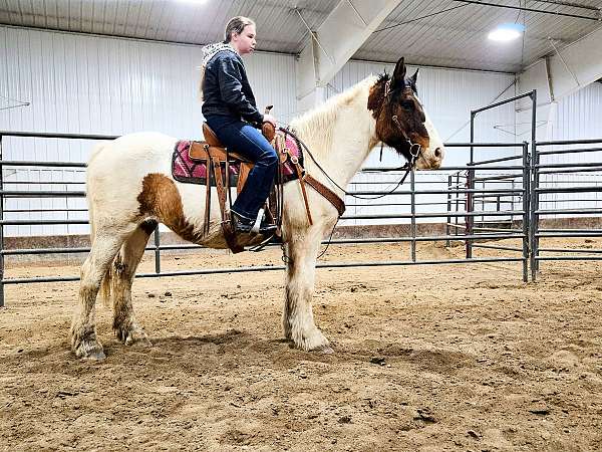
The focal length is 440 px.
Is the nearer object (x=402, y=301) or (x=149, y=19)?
(x=402, y=301)

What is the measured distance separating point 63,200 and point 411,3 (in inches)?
378

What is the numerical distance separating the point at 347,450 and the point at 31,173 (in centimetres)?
1077

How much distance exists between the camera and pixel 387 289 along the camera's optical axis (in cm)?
527

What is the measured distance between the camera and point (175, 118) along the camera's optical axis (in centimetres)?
1176

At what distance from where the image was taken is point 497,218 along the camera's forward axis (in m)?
13.0

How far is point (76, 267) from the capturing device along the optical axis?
8.25 m

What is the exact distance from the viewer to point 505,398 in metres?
2.14

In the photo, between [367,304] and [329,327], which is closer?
[329,327]

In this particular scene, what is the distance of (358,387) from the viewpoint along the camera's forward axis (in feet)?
7.49

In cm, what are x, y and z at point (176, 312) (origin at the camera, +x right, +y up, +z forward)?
(-119, -82, 417)

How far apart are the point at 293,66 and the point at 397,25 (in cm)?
305

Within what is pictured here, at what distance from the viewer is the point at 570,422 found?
1.89 metres

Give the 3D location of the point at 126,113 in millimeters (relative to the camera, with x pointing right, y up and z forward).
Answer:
(-4479, 2905, 11297)

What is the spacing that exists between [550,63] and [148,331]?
591 inches

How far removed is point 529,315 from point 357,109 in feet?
7.51

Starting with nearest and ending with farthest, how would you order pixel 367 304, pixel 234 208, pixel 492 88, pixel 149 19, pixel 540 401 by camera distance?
pixel 540 401 < pixel 234 208 < pixel 367 304 < pixel 149 19 < pixel 492 88

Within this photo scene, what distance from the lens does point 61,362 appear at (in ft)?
8.95

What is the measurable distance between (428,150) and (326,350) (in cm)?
156

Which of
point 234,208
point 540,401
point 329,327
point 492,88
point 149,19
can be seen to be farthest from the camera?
point 492,88

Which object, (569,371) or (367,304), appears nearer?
(569,371)

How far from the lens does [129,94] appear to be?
37.1 ft

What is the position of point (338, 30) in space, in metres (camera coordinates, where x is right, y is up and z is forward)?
(0.90, 4.67, 10.50)
